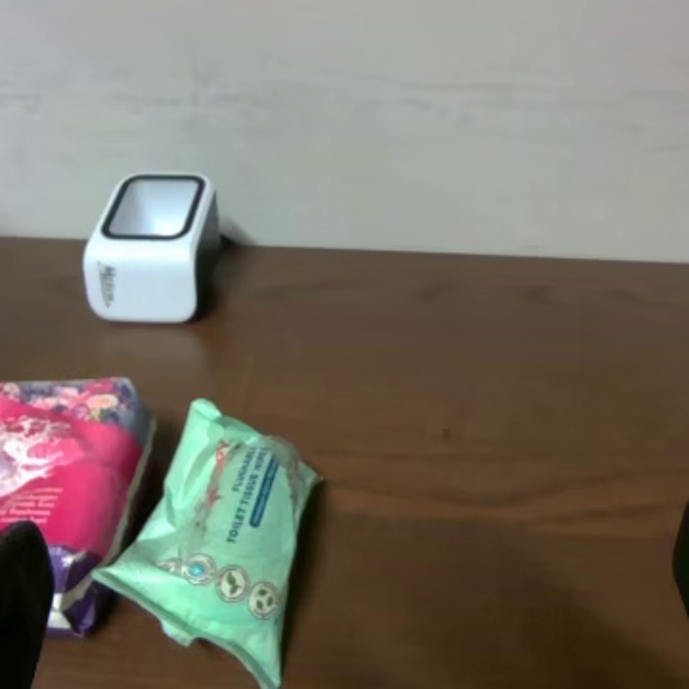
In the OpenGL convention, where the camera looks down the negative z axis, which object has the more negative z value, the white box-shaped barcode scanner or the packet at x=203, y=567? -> the white box-shaped barcode scanner
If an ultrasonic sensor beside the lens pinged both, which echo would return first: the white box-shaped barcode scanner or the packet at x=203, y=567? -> the packet
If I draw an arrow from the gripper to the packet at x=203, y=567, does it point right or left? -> left
